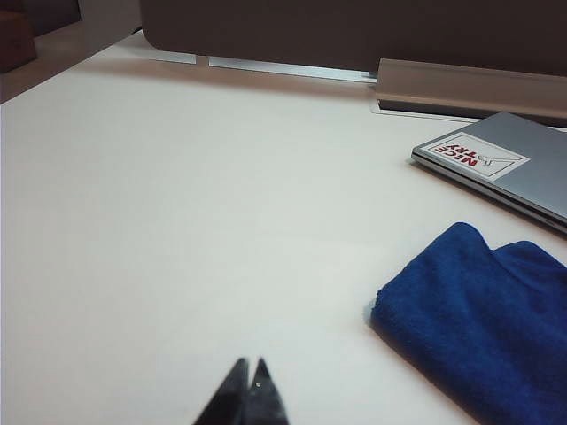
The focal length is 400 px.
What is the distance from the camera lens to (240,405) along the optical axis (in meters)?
0.084

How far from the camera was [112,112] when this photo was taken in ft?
1.789

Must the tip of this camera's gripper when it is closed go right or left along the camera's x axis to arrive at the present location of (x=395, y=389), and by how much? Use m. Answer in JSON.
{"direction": "right", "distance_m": 0.071}

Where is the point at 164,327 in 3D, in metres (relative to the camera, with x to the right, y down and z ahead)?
(-0.082, 0.074, 0.263)

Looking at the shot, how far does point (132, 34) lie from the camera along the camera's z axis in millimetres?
914

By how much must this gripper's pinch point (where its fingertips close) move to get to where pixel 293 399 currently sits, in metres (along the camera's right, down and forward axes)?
(0.011, 0.067, 0.133)

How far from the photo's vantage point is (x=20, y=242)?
32.0 cm

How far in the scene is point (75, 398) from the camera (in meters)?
0.220

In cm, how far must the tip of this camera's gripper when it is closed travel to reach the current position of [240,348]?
16.7

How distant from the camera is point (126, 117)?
53.4 centimetres

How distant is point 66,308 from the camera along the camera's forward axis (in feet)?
0.883

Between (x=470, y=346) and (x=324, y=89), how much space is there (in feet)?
1.762

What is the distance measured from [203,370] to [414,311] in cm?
13.8

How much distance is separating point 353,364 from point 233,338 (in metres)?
0.078

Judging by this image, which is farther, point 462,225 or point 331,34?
point 331,34

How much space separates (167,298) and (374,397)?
150mm

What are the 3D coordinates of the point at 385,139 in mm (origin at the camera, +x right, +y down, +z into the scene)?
(127, -99, 539)

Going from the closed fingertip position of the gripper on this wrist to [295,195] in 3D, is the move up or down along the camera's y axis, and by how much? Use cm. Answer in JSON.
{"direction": "up", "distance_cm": 5.6}

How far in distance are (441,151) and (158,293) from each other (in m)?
0.352

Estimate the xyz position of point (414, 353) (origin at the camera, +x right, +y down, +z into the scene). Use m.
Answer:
(0.077, 0.088, 0.253)

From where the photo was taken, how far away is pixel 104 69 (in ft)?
2.274

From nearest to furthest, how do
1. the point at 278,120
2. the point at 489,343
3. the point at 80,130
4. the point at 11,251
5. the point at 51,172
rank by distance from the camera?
the point at 489,343 → the point at 11,251 → the point at 51,172 → the point at 80,130 → the point at 278,120

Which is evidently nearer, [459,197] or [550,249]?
[550,249]

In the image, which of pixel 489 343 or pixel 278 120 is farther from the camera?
pixel 278 120

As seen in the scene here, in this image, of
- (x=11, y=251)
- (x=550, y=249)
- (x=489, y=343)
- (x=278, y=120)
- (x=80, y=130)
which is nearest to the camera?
(x=489, y=343)

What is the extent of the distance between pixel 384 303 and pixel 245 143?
11.58 inches

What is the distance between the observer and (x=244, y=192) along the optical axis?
1.325 ft
